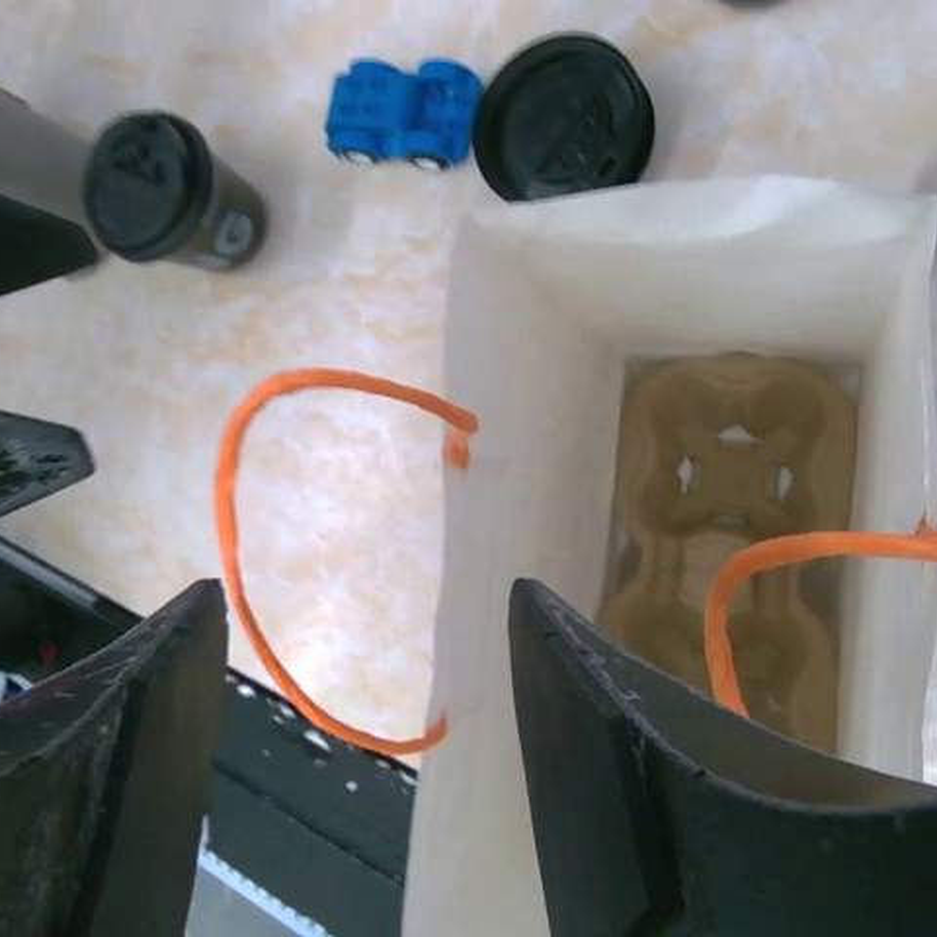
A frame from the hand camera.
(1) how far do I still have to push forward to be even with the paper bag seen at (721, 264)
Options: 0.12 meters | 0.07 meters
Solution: 0.12 meters
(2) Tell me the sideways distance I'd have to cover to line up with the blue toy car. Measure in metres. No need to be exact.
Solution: right: 0.01 meters
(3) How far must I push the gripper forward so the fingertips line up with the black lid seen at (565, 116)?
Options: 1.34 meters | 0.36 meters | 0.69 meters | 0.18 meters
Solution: 0.36 meters
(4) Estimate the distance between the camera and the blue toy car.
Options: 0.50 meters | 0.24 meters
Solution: 0.50 meters
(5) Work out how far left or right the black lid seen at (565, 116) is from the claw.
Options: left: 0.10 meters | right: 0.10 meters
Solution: right: 0.10 meters
